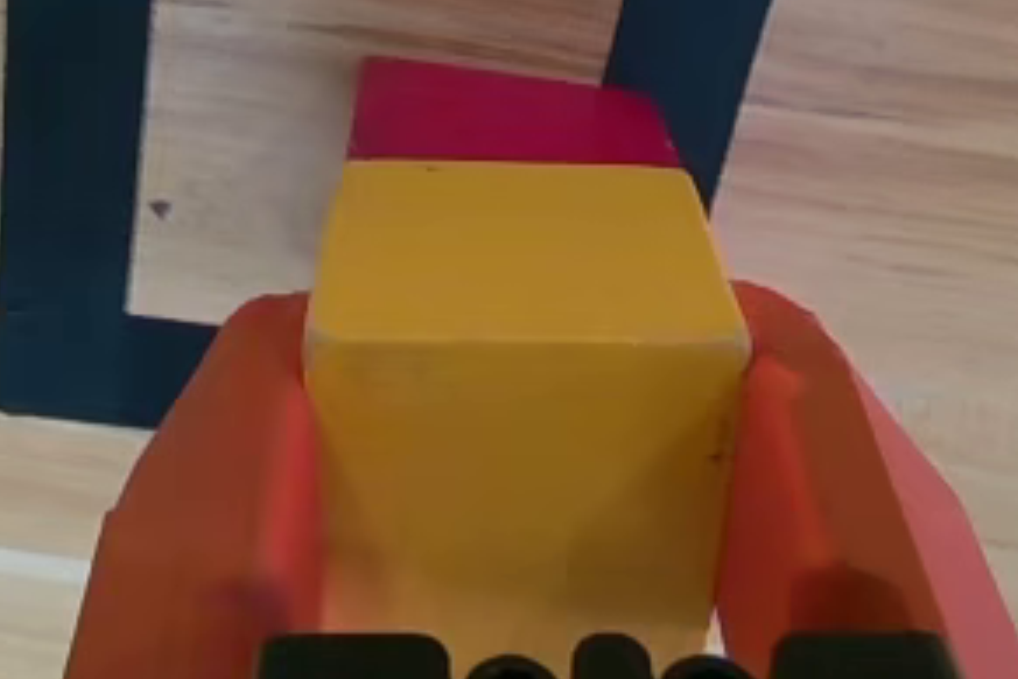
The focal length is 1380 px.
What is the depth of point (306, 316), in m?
0.137
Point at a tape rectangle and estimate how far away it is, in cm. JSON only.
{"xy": [64, 57], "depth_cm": 18.8}
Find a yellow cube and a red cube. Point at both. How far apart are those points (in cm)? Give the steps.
Yellow cube: pixel (512, 376), depth ≈ 12.4 cm
Red cube: pixel (512, 120), depth ≈ 17.7 cm
Gap across the image ≈ 2.8 cm
Depth gap = 17.7 − 12.4 = 5.3 cm
Distance = √(gap across the image² + depth gap²) = √(2.8² + 5.3²) = 6.0 cm
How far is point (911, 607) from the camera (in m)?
0.098
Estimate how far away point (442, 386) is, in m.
0.125
